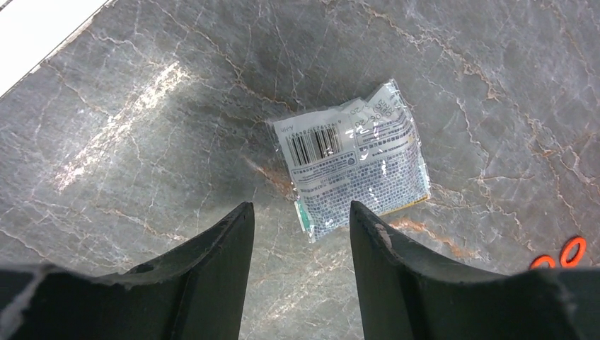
Gripper needs to go left or right to reach the scissors seen at <578, 241>? Reply in plain English.
right
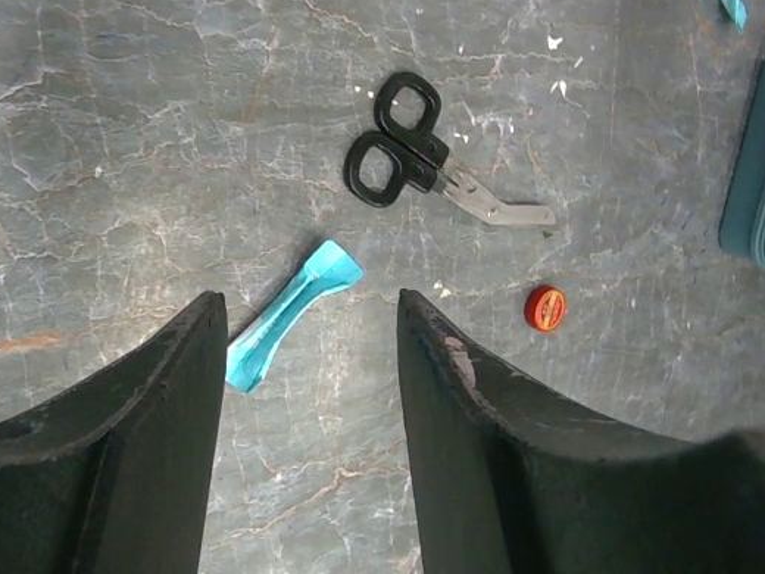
Gripper needs to go left or right to reach the scissors seen at <418, 153>? Reply in plain English.
right
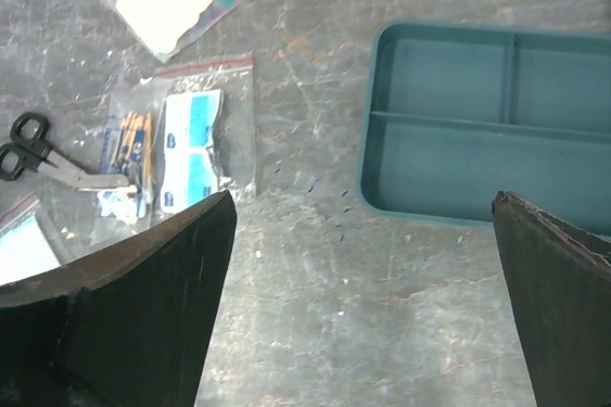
Gripper needs to go left or right to reach the teal compartment tray seen at <512, 109>? Reply in plain English.
right
